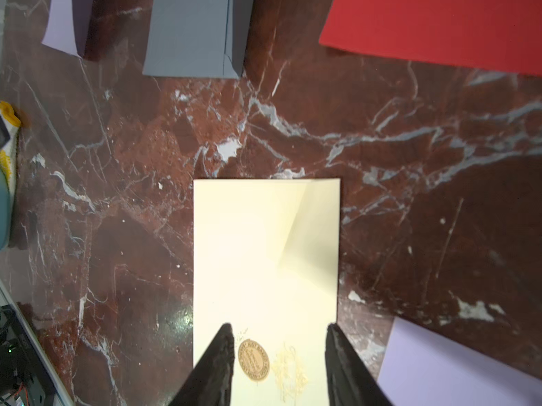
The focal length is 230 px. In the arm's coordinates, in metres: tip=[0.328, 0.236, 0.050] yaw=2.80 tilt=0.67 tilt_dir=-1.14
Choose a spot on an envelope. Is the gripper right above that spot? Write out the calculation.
Envelope: at (266, 250)
Spot straight below the gripper: (316, 295)
Error right in the picture ≈ -0.034 m
Error up in the picture ≈ 0.021 m
Picture right, in the arm's axes = (cos(yaw), sin(yaw)) = (cos(2.80), sin(2.80)) = (-0.942, 0.335)
Picture up, in the arm's axes = (-sin(yaw), cos(yaw)) = (-0.335, -0.942)
Move = error right · picture right + error up · picture up = -0.034 · (-0.942, 0.335) + 0.021 · (-0.335, -0.942) = (0.025, -0.031) m
New position = tip + move = (0.328, 0.236) + (0.025, -0.031) = (0.353, 0.205) m
Distance to move = √(0.025² + (-0.031)²) = 0.040 m
Lined up (within 0.02 m)? 0.040 ≥ 0.02, so no
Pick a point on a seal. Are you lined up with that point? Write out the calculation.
Seal: at (254, 360)
Spot straight below the gripper: (316, 295)
Error right in the picture ≈ -0.043 m
Error up in the picture ≈ -0.048 m
Picture right, in the arm's axes = (cos(yaw), sin(yaw)) = (cos(2.80), sin(2.80)) = (-0.942, 0.335)
Picture up, in the arm's axes = (-sin(yaw), cos(yaw)) = (-0.335, -0.942)
Move = error right · picture right + error up · picture up = -0.043 · (-0.942, 0.335) + (-0.048) · (-0.335, -0.942) = (0.057, 0.031) m
New position = tip + move = (0.328, 0.236) + (0.057, 0.031) = (0.385, 0.267) m
Distance to move = √(0.057² + 0.031²) = 0.065 m
Lined up (within 0.02 m)? 0.065 ≥ 0.02, so no
